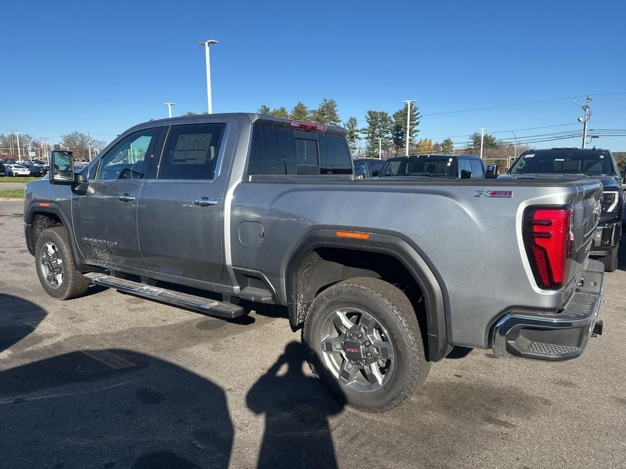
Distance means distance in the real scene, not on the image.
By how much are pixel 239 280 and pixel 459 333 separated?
1.89m

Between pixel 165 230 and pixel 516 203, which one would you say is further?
pixel 165 230

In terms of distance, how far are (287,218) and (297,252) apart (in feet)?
0.88

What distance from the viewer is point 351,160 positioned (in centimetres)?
564

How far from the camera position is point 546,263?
2.48 m

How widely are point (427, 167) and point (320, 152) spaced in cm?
726

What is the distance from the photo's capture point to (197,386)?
3570 mm

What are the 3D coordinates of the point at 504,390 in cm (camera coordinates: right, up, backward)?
(146, -120, -354)

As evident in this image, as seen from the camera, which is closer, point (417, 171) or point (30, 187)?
point (30, 187)

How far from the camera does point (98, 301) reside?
19.0 feet

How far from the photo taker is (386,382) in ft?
10.1

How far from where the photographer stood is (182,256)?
13.7 feet

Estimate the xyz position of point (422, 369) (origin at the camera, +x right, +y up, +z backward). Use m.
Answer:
(0.71, -0.87, -2.99)

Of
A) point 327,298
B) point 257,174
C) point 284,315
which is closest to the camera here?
point 327,298

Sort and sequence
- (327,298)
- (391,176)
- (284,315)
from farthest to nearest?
1. (391,176)
2. (284,315)
3. (327,298)

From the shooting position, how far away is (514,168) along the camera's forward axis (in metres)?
9.17

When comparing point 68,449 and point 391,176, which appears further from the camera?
point 391,176

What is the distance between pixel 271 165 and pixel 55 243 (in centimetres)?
313

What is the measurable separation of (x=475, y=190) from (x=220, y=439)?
216 cm

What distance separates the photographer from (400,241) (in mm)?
2857

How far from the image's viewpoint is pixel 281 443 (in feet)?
9.36

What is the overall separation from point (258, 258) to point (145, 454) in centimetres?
154

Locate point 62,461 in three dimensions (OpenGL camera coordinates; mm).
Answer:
(-1447, -1316, -2668)
